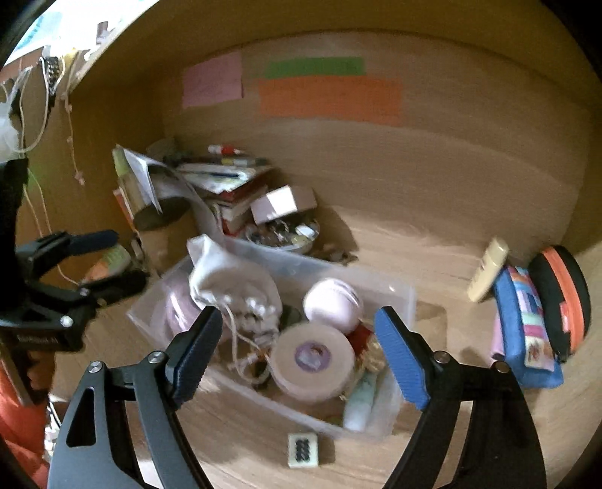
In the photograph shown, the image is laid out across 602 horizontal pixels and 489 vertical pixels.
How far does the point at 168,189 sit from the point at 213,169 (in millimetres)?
87

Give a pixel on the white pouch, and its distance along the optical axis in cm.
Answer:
[230, 282], 20.3 cm

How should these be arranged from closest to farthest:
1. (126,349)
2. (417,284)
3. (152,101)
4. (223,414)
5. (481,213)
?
1. (223,414)
2. (126,349)
3. (481,213)
4. (417,284)
5. (152,101)

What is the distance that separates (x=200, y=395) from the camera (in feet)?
0.645

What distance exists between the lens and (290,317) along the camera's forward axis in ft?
0.767

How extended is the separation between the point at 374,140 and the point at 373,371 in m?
0.278

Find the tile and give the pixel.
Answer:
[303, 450]

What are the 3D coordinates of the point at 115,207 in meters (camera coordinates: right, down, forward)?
(-0.361, -0.084, 0.351)

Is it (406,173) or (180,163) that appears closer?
(406,173)

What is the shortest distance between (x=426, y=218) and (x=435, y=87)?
188mm

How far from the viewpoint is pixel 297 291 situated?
297 mm

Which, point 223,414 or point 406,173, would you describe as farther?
point 406,173

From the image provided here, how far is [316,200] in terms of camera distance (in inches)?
14.31

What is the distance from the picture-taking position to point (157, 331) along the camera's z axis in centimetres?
19.6

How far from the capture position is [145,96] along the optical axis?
1.082 ft

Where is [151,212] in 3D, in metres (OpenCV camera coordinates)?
(-0.213, -0.054, 0.288)

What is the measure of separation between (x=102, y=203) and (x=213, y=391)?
0.390 metres

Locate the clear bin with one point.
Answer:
[395, 297]

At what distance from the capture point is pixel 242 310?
0.670 feet

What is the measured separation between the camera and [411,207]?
300 millimetres
